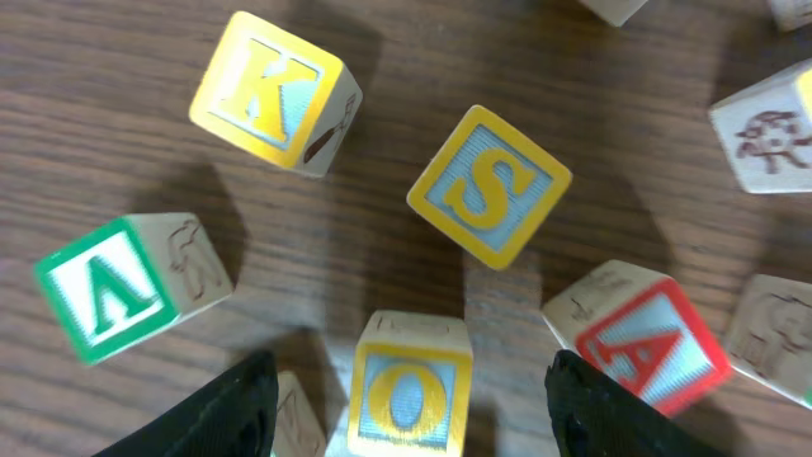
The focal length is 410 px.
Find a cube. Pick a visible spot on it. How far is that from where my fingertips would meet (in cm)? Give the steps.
Where the fingertips would meet: at (405, 375), depth ≈ 9.5 cm
Cube: at (277, 99), depth ≈ 10.0 cm
Forward = object depth - fingertip depth = 10.0 - 9.5 = 0.5 cm
Right of the fingertips ≈ -3.1 cm
Down from the fingertips ≈ -6.5 cm
Total distance = √(forward² + right² + down²) = √(0.5² + (-3.1)² + (-6.5)²) = 7.2 cm
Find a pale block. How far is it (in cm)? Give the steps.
Position in the image: (768, 338)
Edge pixels: (768, 276), (768, 385)
Size in the image = 385 - 276 = 109 px
Physical size ≈ 3.2 cm
Depth = focal length × physical size / size in the image = 410 × 3.2 / 109 = 12.0 cm
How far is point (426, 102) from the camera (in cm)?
12.8
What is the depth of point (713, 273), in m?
0.127
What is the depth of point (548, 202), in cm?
9.9
